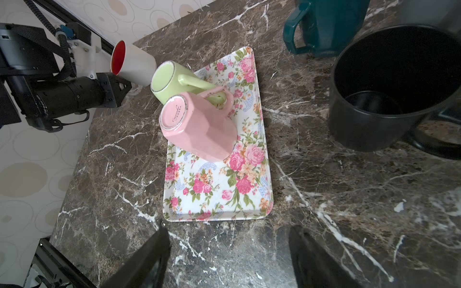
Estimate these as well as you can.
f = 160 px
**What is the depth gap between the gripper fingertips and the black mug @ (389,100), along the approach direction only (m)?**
Something like 0.133 m.

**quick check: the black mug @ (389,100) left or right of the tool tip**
My answer: right.

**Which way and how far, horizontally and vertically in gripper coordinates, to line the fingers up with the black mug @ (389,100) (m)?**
It's 0.191 m right and 0.044 m up in the gripper's frame.

